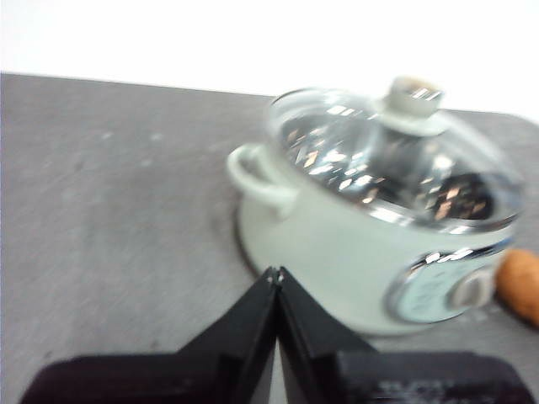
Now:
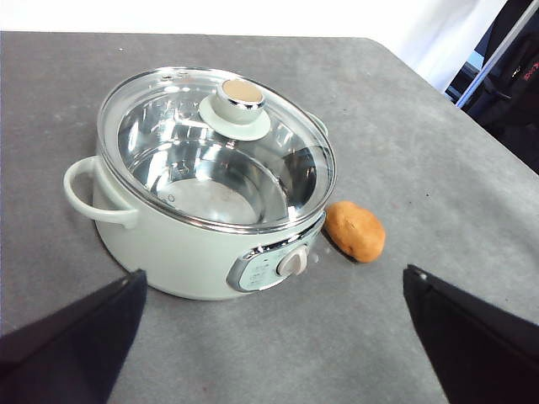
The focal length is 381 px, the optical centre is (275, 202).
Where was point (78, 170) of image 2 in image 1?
[239, 156]
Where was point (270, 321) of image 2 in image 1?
hidden
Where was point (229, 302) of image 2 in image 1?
[376, 341]
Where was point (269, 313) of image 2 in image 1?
hidden
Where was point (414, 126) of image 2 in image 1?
out of view
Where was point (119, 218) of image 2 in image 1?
[276, 198]
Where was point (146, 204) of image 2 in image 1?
[305, 186]
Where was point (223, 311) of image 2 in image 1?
hidden
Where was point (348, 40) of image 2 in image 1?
[491, 114]
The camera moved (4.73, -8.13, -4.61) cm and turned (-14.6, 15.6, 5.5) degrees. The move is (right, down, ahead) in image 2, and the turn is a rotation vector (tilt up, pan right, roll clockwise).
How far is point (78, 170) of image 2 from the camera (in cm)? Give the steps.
In image 1: (239, 156)
Lens distortion: small
Corrected for the turn = (239, 156) rotated by (14.6, -15.6, -5.5) degrees = (112, 54)
Shift in y = 54 − 170 = -116 px
Pixels from centre = 54 − 202 = -148 px
Depth = (focal length × move down − pixels from centre × move ahead) ÷ shift = (381 × (-8.13) − (-148) × (-4.61)) ÷ (-116) = (-3097.53 − 682.28) ÷ (-116) = -3779.81 ÷ (-116) = 32.6 cm
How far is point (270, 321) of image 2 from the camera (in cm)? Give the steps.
In image 1: hidden, so can't triangulate
Depth ≈ 42.3 cm
